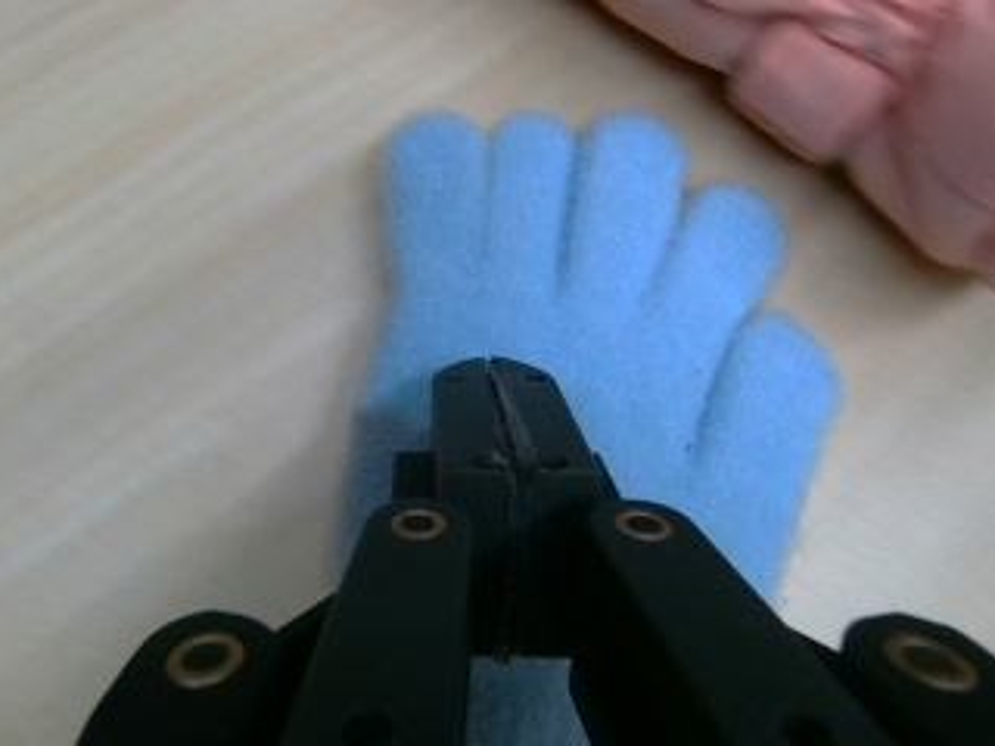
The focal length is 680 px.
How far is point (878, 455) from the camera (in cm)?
12.0
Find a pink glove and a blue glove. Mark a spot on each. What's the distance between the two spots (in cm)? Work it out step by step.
Pink glove: pixel (890, 107), depth ≈ 10.8 cm
Blue glove: pixel (595, 293), depth ≈ 10.9 cm
Gap across the image ≈ 5.6 cm
Depth gap = 10.9 − 10.8 = 0.1 cm
Straight-line distance = √(gap across the image² + depth gap²) = √(5.6² + 0.1²) = 5.6 cm
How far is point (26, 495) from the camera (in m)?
0.11
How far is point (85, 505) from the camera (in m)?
0.11
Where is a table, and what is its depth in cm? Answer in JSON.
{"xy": [51, 234], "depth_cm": 12.6}
